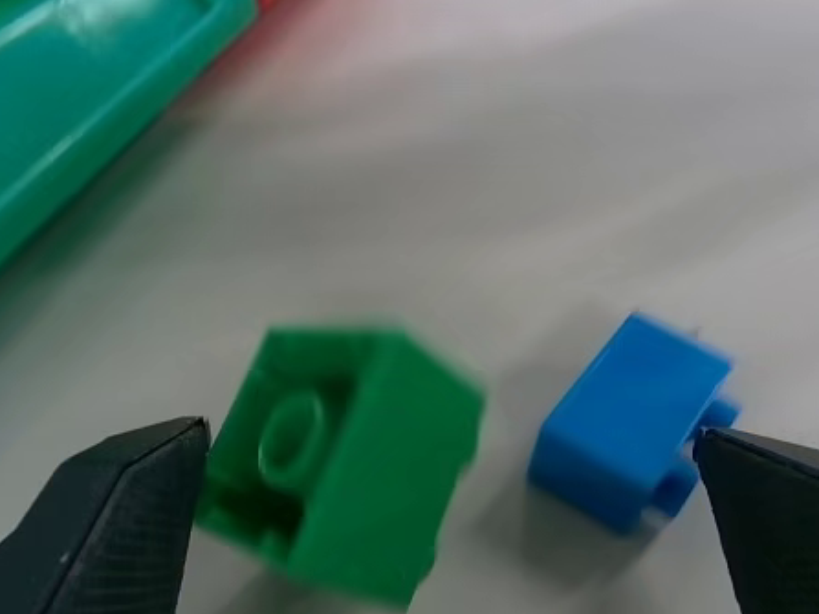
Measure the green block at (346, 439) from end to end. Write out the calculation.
Actual span ≈ 3.4 cm
Edge pixels: (295, 578), (387, 331)
Span in the image = √((387 − 295)² + (578 − 331)²) = 264 px
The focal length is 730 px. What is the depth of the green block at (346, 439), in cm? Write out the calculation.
Distance = focal length × actual span / span in the image = 730 × 3.4 / 264 = 9.4 cm
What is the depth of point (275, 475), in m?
0.096
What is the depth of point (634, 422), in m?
0.113
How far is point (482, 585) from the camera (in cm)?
11.7
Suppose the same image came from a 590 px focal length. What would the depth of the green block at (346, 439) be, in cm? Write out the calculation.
Distance = focal length × actual span / span in the image = 590 × 3.4 / 264 = 7.6 cm
